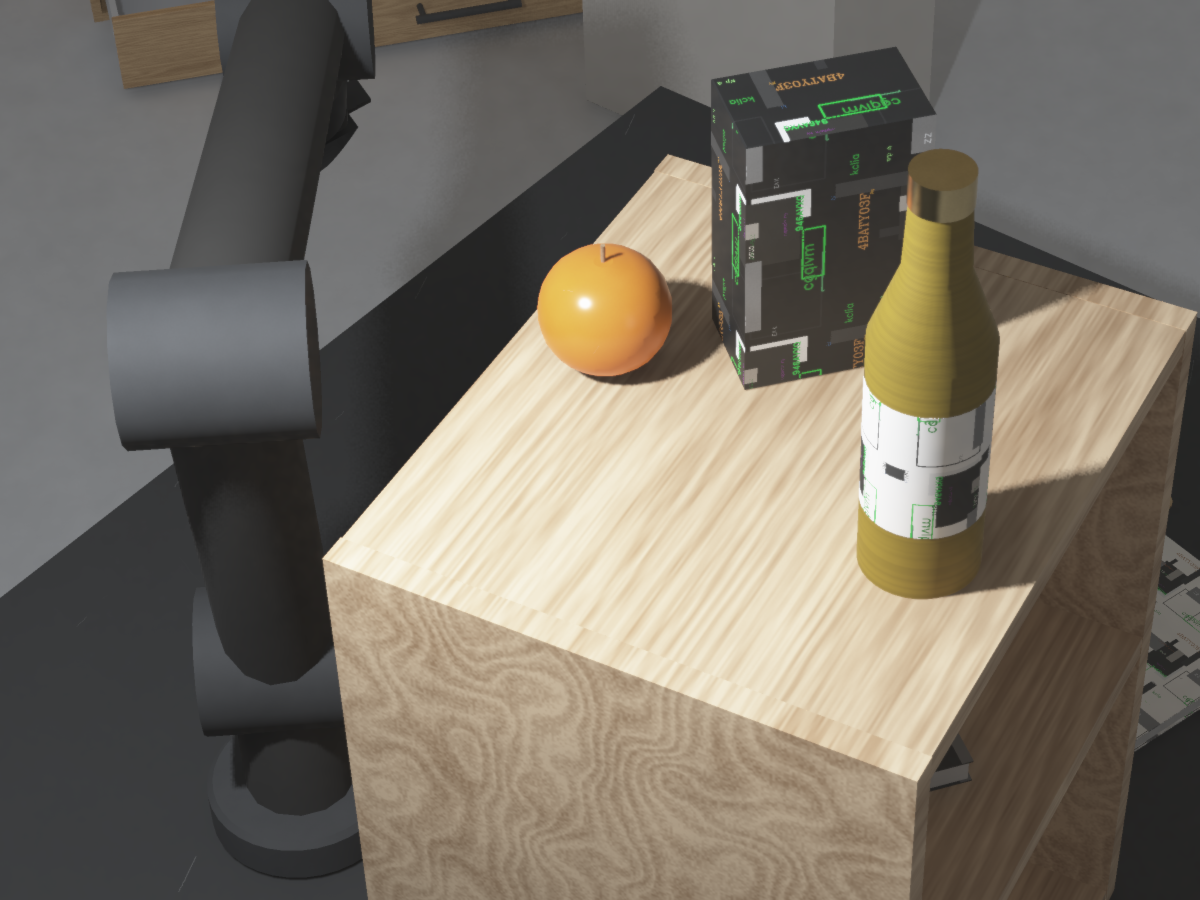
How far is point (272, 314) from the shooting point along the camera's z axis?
1.476 metres

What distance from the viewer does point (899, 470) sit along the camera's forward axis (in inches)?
51.47

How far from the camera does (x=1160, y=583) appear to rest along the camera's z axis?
201.1 centimetres

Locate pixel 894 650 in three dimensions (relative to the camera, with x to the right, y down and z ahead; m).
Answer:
(0.137, 0.093, 1.335)

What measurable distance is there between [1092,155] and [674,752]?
2.198 m

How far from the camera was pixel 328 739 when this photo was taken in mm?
1818

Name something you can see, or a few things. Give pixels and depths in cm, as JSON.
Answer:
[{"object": "bottle", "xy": [929, 395], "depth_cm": 127.2}]

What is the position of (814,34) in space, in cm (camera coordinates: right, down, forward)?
(24.0, -46.5, 321.1)

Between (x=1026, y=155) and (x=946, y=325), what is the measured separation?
2216 mm

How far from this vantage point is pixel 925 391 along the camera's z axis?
1.271 metres

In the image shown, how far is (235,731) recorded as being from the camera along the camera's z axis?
5.850ft

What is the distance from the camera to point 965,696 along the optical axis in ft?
4.305

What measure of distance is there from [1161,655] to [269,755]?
0.613 m

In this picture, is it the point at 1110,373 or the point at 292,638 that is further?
the point at 292,638

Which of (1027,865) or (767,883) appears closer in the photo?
(767,883)

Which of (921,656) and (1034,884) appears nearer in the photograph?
(921,656)

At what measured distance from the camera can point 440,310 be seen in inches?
89.68

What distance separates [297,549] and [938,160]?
1.813 ft
